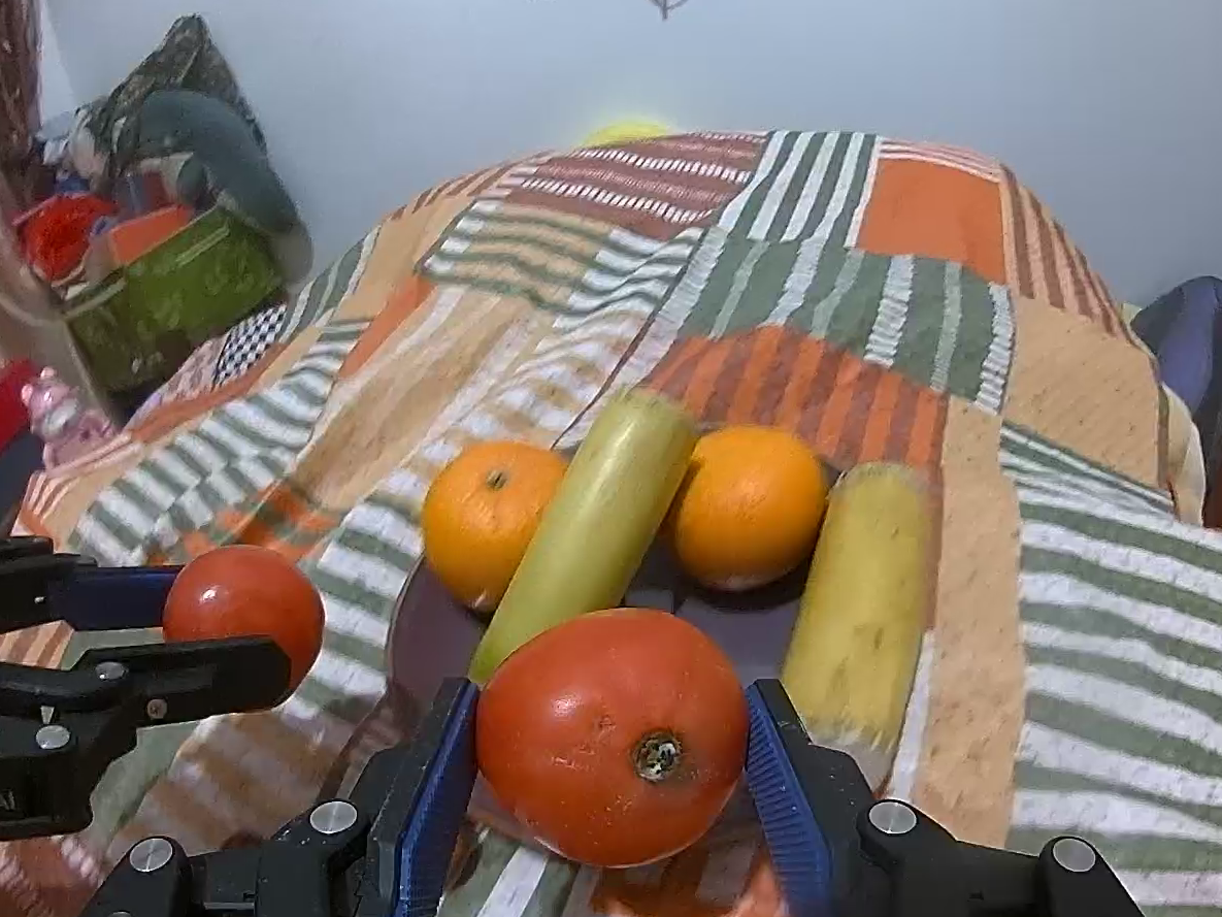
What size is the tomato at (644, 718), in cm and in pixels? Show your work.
Actual size ~ 4.6 cm
Edge pixels: (510, 811), (727, 661)
Apparent size = sqrt((727 - 510)**2 + (811 - 661)**2) = 264 px
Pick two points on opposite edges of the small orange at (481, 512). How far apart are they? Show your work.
Actual size ~ 5.9 cm
Edge pixels: (444, 585), (517, 442)
Apparent size = sqrt((517 - 444)**2 + (585 - 442)**2) = 161 px
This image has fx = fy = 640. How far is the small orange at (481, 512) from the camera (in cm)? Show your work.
Depth = focal length * actual size / apparent size = 640 * 5.9 / 161 = 23.5 cm
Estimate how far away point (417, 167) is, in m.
1.210
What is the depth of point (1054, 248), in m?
0.374
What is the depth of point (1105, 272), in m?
0.952
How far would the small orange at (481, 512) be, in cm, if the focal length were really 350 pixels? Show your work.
Depth = focal length * actual size / apparent size = 350 * 5.9 / 161 = 12.8 cm
